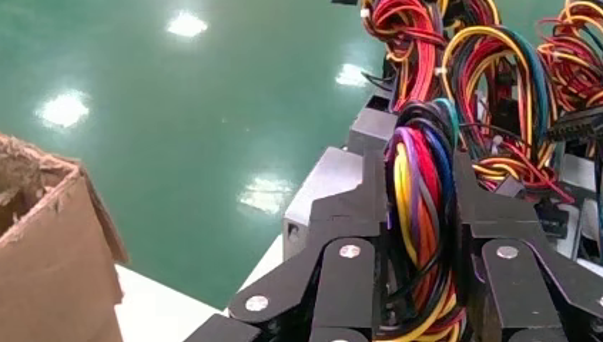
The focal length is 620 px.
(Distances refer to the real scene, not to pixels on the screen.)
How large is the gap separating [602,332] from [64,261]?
1.295ft

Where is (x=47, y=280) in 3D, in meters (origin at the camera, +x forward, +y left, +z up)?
(0.418, 0.160, -0.069)

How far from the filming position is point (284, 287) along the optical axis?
0.347 feet

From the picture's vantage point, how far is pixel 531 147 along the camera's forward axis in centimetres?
31.1

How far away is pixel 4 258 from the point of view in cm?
38.0

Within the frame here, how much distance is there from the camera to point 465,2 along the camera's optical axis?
1.200ft

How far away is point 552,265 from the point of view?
0.105 m

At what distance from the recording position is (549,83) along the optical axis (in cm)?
31.6

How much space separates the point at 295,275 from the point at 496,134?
0.243m

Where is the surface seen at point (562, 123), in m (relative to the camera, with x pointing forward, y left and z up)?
(0.307, -0.135, 0.025)

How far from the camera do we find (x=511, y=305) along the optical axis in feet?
0.306

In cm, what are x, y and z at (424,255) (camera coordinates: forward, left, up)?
(13.8, -2.8, -1.9)

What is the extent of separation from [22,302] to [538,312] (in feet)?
1.232

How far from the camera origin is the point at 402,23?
343 mm

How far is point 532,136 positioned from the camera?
310 millimetres
